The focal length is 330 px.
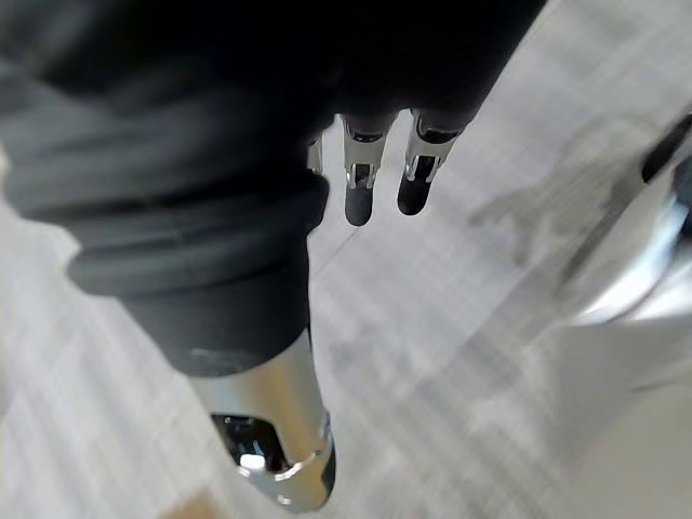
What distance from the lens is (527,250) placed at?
47.3cm

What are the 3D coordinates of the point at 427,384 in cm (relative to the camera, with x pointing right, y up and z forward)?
(14.6, -18.4, 52.4)

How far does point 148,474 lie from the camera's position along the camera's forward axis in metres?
0.823

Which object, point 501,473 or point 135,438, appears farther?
point 135,438

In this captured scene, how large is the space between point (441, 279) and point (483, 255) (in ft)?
0.234

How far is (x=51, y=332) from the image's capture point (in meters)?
1.006

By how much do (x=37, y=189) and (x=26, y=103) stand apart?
13 mm

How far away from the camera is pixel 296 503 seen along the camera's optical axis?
9.6cm

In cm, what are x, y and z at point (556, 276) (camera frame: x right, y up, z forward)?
(30.9, -0.8, 45.7)

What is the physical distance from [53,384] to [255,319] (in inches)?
52.38

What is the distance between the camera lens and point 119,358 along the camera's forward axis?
863 millimetres

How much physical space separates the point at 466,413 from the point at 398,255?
26.8cm

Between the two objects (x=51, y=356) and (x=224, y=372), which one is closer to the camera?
(x=224, y=372)

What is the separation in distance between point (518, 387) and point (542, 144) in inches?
13.95

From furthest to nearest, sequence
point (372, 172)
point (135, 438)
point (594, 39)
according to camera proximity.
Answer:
point (135, 438), point (594, 39), point (372, 172)

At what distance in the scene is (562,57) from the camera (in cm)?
45.8

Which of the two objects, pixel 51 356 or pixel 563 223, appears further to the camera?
pixel 51 356

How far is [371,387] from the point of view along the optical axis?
0.563 metres

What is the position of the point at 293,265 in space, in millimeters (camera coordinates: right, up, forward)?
(-9, 1, 65)

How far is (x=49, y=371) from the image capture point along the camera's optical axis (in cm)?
101.6

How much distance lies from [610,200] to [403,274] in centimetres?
29.4

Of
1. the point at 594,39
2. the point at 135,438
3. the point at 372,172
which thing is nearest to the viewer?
the point at 372,172

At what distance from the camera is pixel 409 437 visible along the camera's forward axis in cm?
53.6
